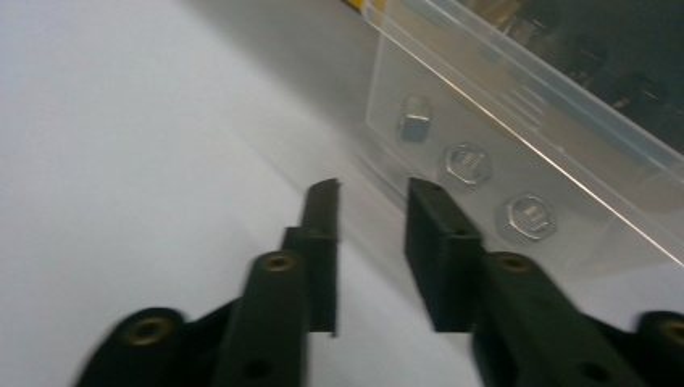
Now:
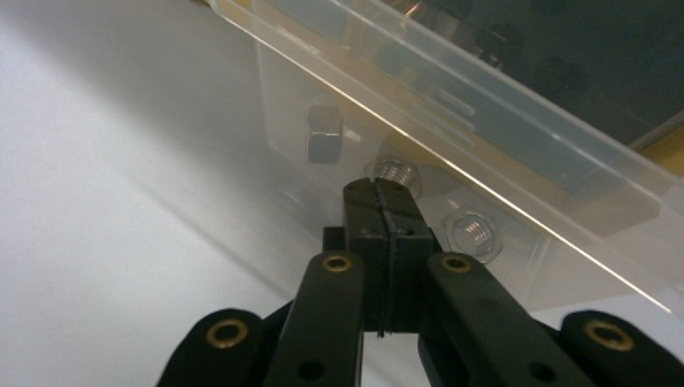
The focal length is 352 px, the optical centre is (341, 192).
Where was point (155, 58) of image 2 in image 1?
[295, 36]
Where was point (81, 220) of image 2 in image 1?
[246, 151]
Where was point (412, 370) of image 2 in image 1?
hidden
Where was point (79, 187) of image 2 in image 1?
[244, 128]
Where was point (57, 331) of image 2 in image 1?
[233, 225]
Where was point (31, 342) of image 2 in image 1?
[217, 230]
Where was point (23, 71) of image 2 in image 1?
[202, 41]
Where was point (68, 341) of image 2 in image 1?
[241, 233]
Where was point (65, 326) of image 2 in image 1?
[238, 223]
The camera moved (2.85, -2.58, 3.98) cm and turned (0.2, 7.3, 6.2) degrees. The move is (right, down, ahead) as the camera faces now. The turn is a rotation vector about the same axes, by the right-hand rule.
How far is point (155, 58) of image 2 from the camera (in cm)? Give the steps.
In image 1: (295, 36)
Lens distortion: small
With the camera's turn undone = (295, 36) rotated by (-0.2, -7.3, -6.2) degrees = (231, 42)
Disparity in x = 231 - 155 = 76 px
Pixels from centre = 231 - 341 = -110 px
Depth = (focal length * move right - pixels from centre * move ahead) / disparity = (352 * 2.85 - (-110) * 3.98) / 76 = (1003.2 - (-437.8)) / 76 = 1441 / 76 = 19.0 cm
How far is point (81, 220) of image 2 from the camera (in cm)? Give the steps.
In image 1: (246, 151)
Lens distortion: small
With the camera's turn undone = (246, 151) rotated by (-0.2, -7.3, -6.2) degrees = (192, 164)
Disparity in x = 192 - 81 = 111 px
Pixels from centre = 192 - 341 = -149 px
Depth = (focal length * move right - pixels from centre * move ahead) / disparity = (352 * 2.85 - (-149) * 3.98) / 111 = (1003.2 - (-593.02)) / 111 = 1596.22 / 111 = 14.4 cm
